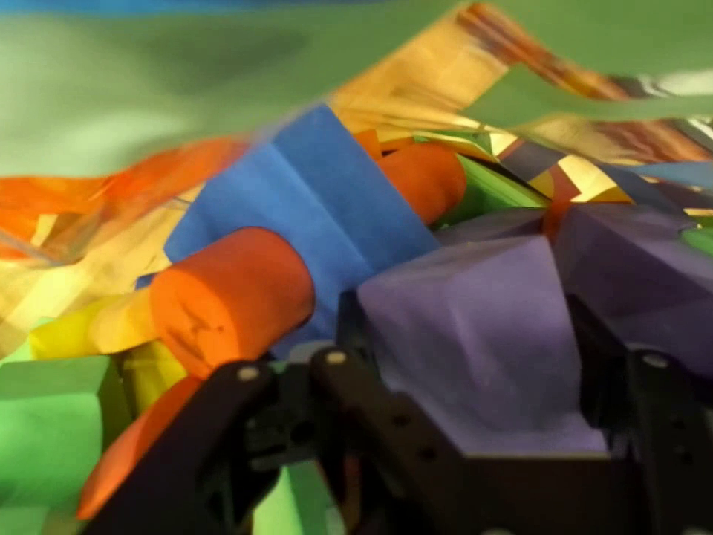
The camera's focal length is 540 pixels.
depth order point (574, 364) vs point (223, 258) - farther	Point (223, 258)
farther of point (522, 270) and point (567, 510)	Point (522, 270)
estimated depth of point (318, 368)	0.119 m
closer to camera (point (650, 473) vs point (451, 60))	Point (650, 473)
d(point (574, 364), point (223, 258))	0.104 m
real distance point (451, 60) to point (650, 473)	0.290 m
